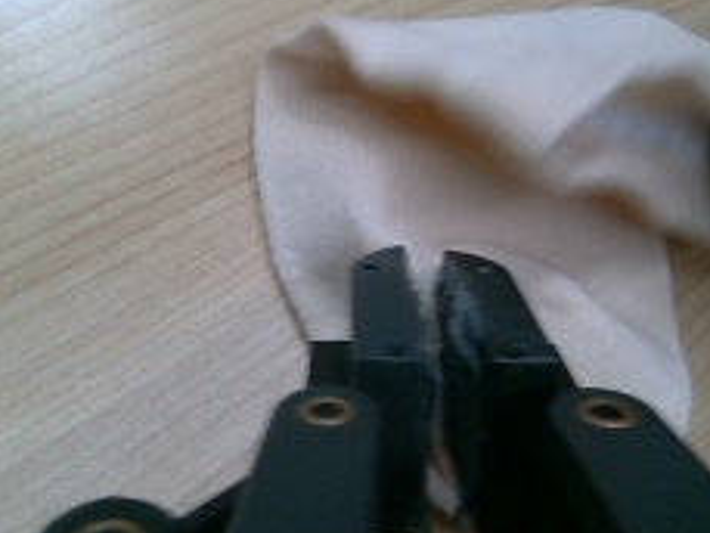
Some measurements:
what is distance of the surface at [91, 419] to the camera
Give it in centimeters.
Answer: Around 10.0 cm.
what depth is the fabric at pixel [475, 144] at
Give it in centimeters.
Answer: Close to 12.2 cm.
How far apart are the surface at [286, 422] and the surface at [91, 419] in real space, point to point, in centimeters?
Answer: 4.5 cm or so.
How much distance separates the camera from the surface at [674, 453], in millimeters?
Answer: Estimated at 64 mm.
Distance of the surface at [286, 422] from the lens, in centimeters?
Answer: Approximately 6.9 cm.
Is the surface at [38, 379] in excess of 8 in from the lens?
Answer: no
